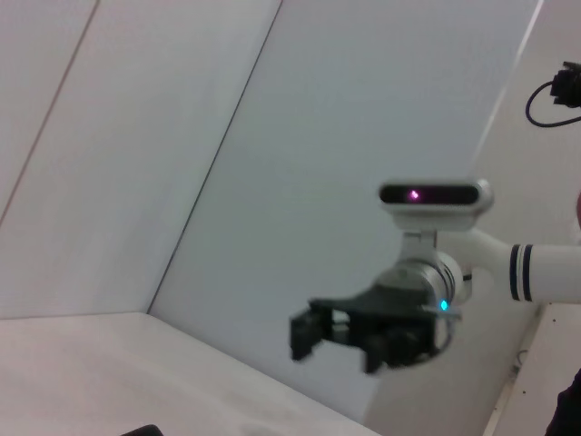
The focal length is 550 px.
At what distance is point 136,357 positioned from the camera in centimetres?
70.8

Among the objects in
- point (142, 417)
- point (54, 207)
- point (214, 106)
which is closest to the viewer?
point (142, 417)

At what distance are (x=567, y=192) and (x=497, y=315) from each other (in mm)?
503

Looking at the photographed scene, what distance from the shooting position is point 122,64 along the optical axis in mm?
648

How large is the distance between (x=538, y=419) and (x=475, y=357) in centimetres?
25.5

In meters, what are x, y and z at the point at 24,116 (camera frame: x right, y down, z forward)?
(-0.254, -0.102, 0.547)

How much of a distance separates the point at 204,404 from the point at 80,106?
0.366 metres

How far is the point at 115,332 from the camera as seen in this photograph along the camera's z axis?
0.767 metres

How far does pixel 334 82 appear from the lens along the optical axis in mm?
925

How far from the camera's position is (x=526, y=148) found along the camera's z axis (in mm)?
1625

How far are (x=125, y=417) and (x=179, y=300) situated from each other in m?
0.410

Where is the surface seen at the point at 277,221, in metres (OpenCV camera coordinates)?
(-0.012, 0.001, 0.916)

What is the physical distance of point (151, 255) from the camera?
884mm

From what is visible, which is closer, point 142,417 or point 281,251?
point 142,417

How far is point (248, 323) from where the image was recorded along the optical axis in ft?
2.966

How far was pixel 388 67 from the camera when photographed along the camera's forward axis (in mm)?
908

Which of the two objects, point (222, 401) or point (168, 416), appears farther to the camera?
point (222, 401)
